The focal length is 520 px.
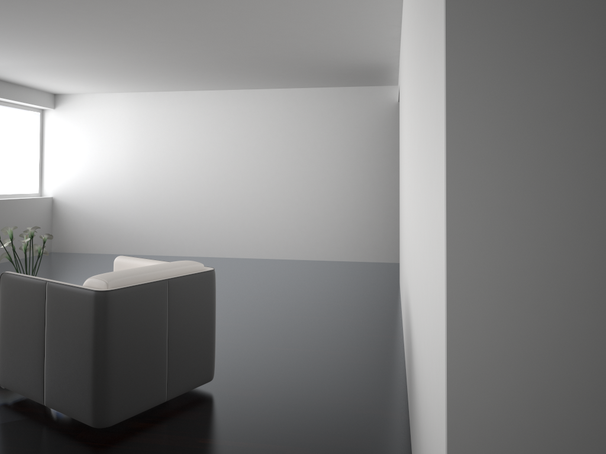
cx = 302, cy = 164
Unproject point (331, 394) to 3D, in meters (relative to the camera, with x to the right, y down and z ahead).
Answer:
(0.15, 1.24, 2.82)

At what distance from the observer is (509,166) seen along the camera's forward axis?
805 millimetres

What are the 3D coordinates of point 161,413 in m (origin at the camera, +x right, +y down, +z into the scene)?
(-0.70, 1.23, 2.58)

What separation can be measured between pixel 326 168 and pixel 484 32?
6700mm

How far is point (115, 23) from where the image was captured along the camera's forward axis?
4.48 metres

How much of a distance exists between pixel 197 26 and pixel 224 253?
4.07 m

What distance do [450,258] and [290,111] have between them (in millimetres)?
6881

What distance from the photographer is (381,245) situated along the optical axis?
7.35 m

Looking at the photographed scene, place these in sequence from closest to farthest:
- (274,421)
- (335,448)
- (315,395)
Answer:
(335,448) → (274,421) → (315,395)

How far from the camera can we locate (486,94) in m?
0.81

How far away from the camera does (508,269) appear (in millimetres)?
801

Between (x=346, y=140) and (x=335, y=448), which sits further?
(x=346, y=140)

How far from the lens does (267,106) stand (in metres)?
7.69

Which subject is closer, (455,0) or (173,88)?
(455,0)

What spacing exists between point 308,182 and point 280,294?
2544mm

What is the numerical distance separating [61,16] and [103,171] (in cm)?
417

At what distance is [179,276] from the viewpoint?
268 centimetres

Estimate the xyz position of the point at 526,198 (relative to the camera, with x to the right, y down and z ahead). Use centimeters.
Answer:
(34, 5, 80)

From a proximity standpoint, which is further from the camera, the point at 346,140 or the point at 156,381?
the point at 346,140

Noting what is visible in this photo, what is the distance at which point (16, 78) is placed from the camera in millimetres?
7001

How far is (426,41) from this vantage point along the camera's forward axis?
4.06 feet

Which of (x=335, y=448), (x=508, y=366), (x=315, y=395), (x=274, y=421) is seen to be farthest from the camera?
(x=315, y=395)

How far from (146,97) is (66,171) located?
5.72 ft
